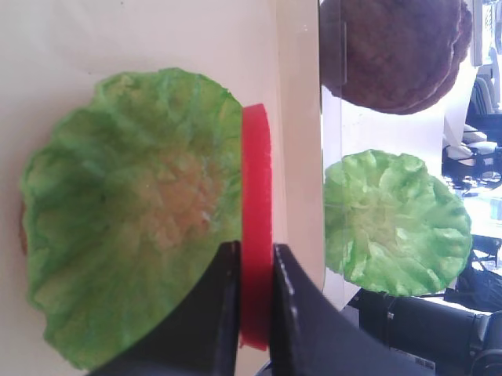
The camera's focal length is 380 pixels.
Prompt: What is the length of the slice at its widest or tallest, whichever is longer, in millimeters?
Response: about 69 mm

Prompt: Guess how far the slice is from the lens. (in millimeters)
Response: about 99 mm

Prompt: Depth to the lettuce leaf, please. (in millimeters)
Response: about 144 mm

